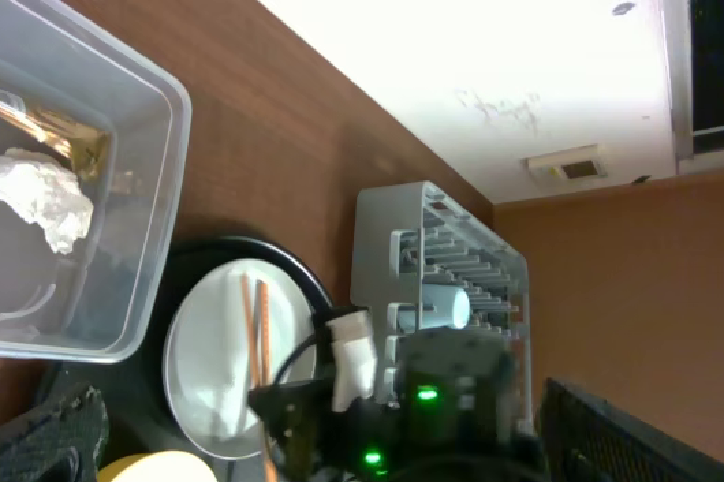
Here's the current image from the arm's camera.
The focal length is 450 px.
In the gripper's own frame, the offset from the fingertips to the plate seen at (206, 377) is 10.9 cm left, 21.8 cm down and 24.5 cm forward.
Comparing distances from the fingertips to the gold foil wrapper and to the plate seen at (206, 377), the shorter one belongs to the gold foil wrapper.
